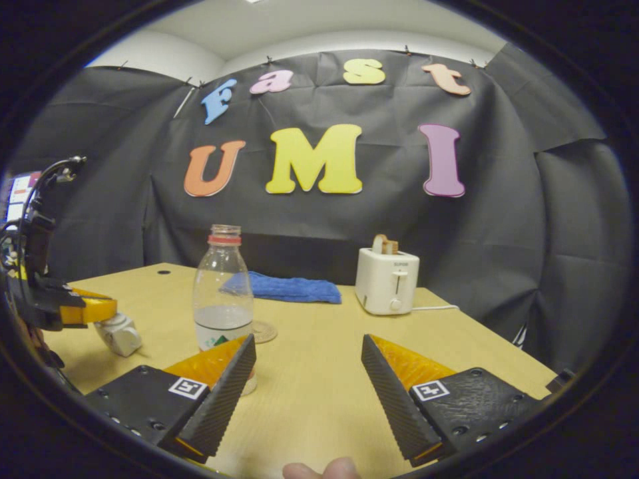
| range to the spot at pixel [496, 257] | 0.537m. |
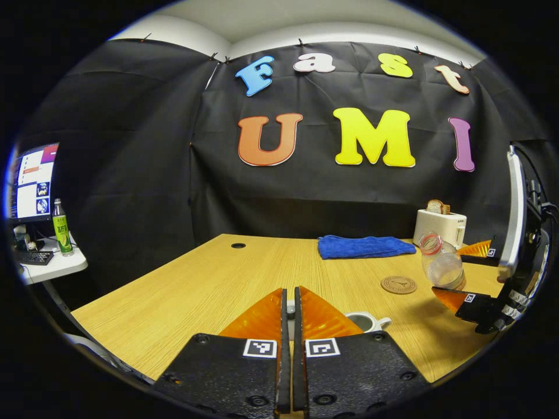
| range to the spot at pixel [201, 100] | 0.845m. |
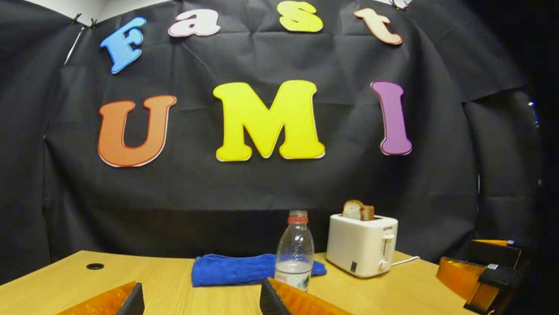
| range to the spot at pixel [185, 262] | 0.597m. |
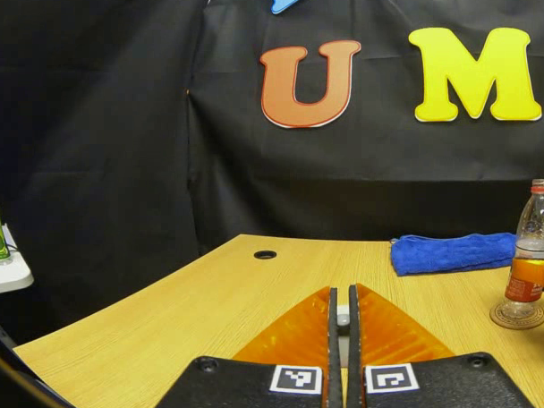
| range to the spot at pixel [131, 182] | 0.769m. |
